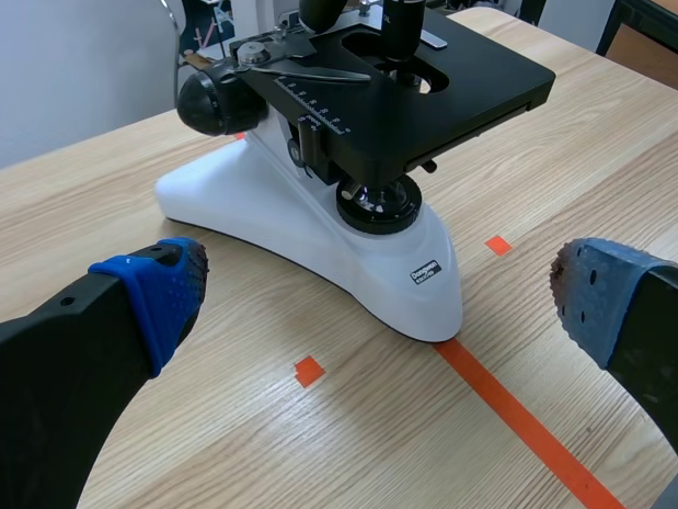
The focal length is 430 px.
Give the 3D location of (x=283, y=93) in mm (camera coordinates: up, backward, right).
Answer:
(92, -248, -32)

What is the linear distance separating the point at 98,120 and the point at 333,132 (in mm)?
1335

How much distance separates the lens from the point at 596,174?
0.479 meters

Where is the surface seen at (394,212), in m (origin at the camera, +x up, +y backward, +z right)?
(0.031, -0.316, 0.041)

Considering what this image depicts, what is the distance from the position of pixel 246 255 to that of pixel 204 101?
0.470 ft

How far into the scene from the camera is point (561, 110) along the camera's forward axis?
56.3cm

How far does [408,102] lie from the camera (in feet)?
0.757

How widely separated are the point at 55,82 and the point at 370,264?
1.205 metres

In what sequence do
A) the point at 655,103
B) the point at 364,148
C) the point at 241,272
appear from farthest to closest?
the point at 655,103 > the point at 241,272 > the point at 364,148

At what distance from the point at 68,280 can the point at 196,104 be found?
7.97 inches

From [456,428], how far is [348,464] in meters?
0.080

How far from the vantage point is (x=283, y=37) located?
282mm

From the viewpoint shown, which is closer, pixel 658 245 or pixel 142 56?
pixel 658 245

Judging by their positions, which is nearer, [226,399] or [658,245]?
[226,399]

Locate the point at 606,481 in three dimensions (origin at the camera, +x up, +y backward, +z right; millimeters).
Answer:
(-151, -278, 178)

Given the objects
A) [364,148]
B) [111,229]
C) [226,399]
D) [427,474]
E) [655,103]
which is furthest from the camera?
[655,103]

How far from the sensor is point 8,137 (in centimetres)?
104.4

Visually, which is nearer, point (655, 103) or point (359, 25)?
point (359, 25)

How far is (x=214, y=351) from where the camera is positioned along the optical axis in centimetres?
33.8

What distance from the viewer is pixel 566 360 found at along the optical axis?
1.094ft

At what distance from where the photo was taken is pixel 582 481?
278 mm

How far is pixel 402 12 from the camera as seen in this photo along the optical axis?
0.813 ft

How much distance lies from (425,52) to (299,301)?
0.213 m
